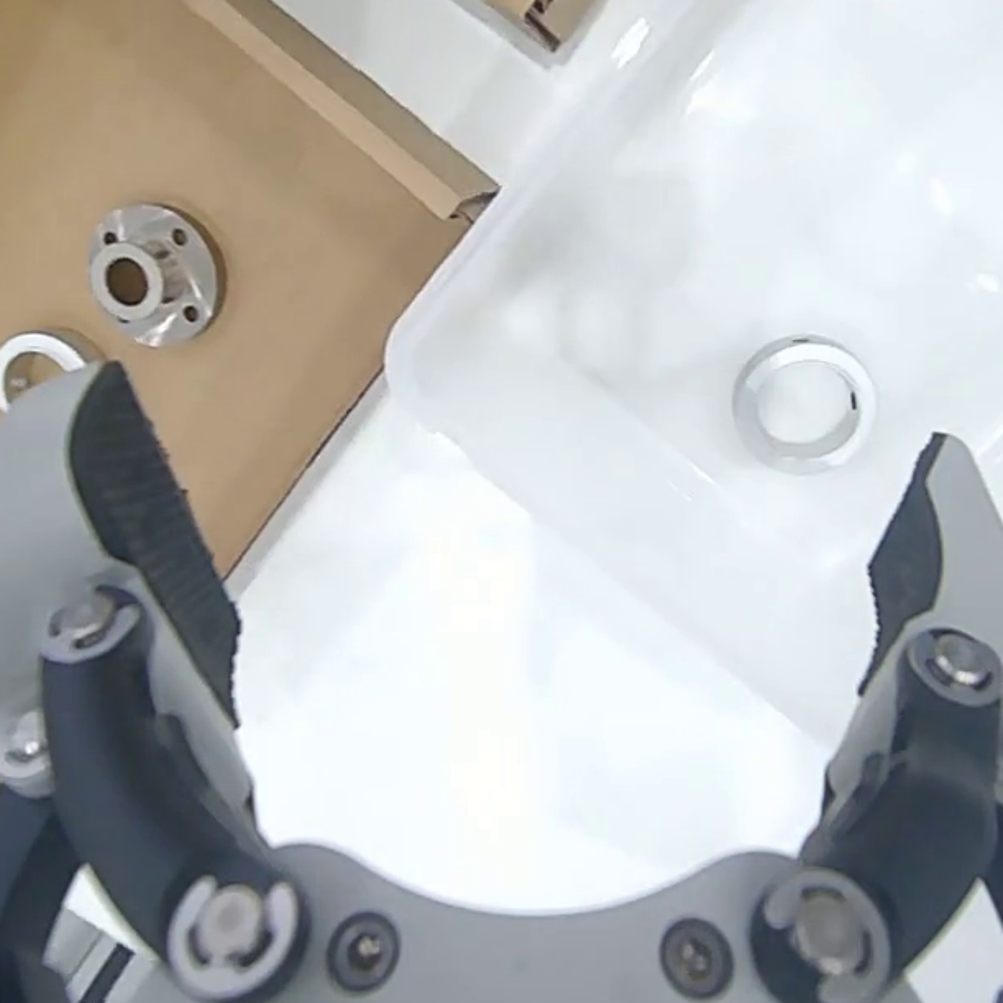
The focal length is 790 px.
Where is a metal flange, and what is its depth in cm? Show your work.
Pixel: (148, 283)
Edge pixels: (155, 204), (155, 347)
Size in the image = 347 - 204 = 143 px
Physical size ~ 5.5 cm
Depth = focal length * physical size / size in the image = 790 * 5.5 / 143 = 30.4 cm
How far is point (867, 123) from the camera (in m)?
0.26
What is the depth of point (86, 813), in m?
0.07
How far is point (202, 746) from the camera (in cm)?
7.8
